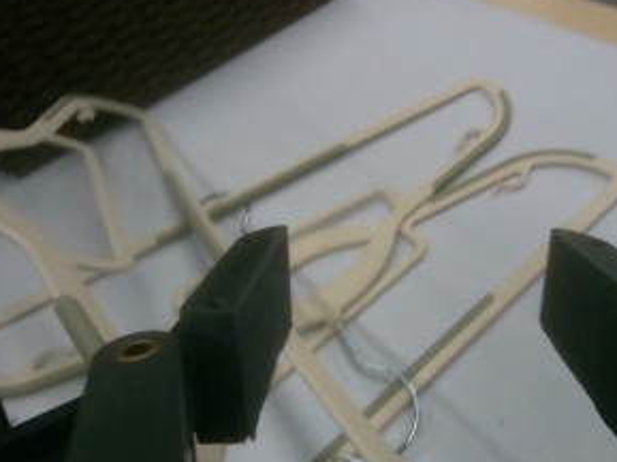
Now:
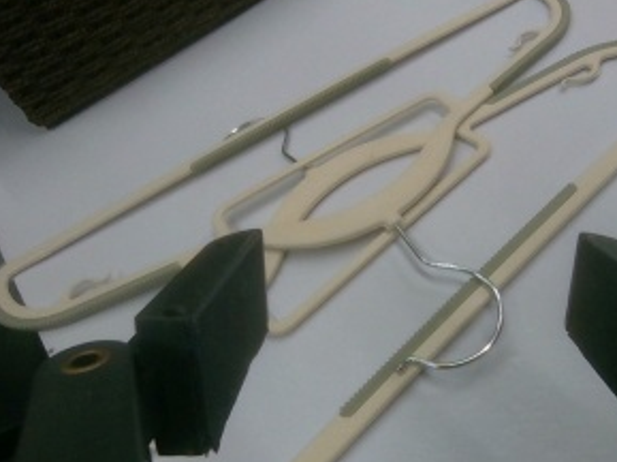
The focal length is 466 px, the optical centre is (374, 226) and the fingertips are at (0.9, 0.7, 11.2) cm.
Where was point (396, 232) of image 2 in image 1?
[335, 328]
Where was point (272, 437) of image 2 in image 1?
out of view
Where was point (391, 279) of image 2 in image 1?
[328, 374]
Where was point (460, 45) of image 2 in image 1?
[411, 136]
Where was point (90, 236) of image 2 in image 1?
[55, 303]
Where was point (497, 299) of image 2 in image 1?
[415, 402]
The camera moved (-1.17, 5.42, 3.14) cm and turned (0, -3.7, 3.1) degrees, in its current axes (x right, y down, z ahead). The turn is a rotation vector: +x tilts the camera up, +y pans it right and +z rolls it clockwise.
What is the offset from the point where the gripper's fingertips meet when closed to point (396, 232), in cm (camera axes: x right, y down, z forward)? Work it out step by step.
In image 1: (335, 328)
Lens distortion: small
Without the rotation = (335, 328) rotated by (0, 3.7, -3.1) degrees = (371, 329)
Disparity in y = 329 - 232 = 97 px
Pixels from centre = 329 - 226 = 103 px
Depth = (focal length * move down - pixels from centre * move ahead) / disparity = (466 * 5.42 - 103 * 3.14) / 97 = (2525.72 - 323.42) / 97 = 2202.3 / 97 = 22.7 cm
Right of the camera = (x - centre x) * depth / focal length = (396 - 374) * 22.7 / 466 = 1.1 cm
Down from the camera = (y - centre y) * depth / focal length = (232 - 226) * 22.7 / 466 = 0.3 cm
From the fingertips = (right, down, depth) - fingertips = (1.1, 0.3, 22.7) - (0.9, 0.7, 11.2) = (0.2, -0.4, 11.5) cm
Between the fingers? no
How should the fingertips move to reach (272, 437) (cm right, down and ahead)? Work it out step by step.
In image 1: out of view, so can't triangulate
Depth by eye ~ 18.4 cm
Right of the camera = (x - centre x) * depth / focal length = (272 - 374) * 18.4 / 466 = -4.0 cm
Down from the camera = (y - centre y) * depth / focal length = (437 - 226) * 18.4 / 466 = 8.3 cm
From the fingertips = (right, down, depth) - fingertips = (-4.0, 8.3, 18.4) - (0.9, 0.7, 11.2) = (-4.9, 7.6, 7.2) cm
Between the fingers? no
